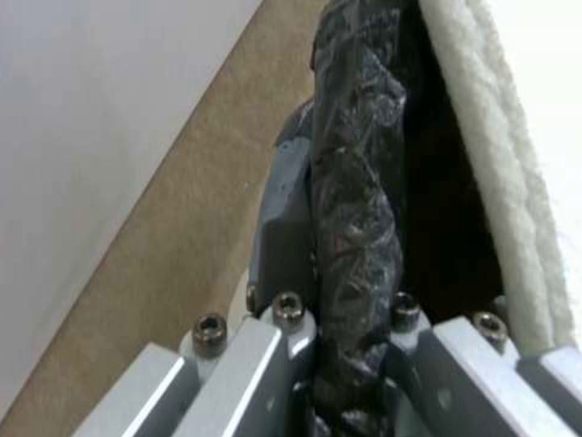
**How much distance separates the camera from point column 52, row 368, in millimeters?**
Depth: 449 millimeters.

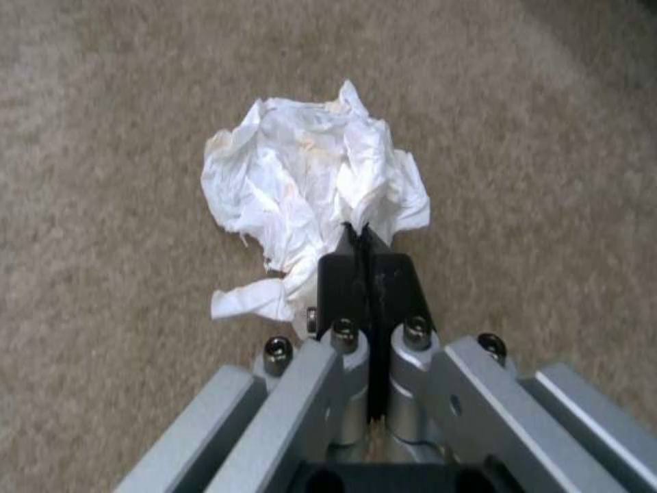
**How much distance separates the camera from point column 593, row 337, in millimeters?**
Depth: 162 millimeters.

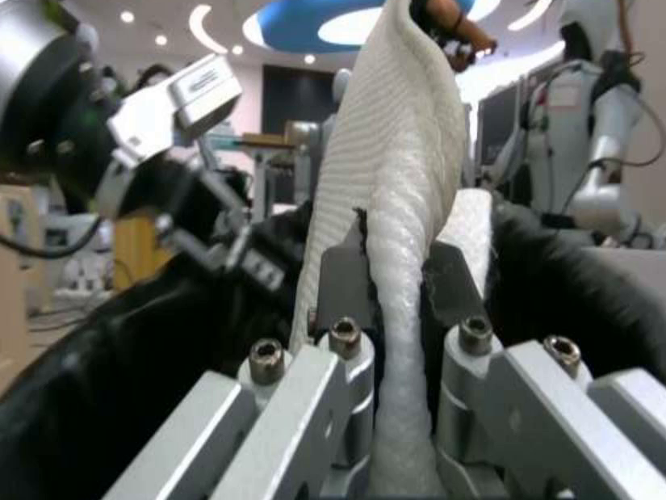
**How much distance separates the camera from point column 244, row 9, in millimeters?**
Depth: 5172 millimeters.

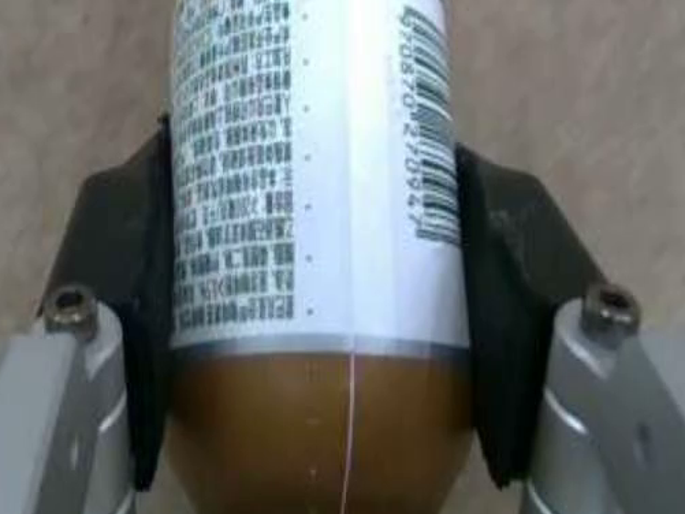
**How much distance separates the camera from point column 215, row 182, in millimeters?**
Depth: 101 millimeters.

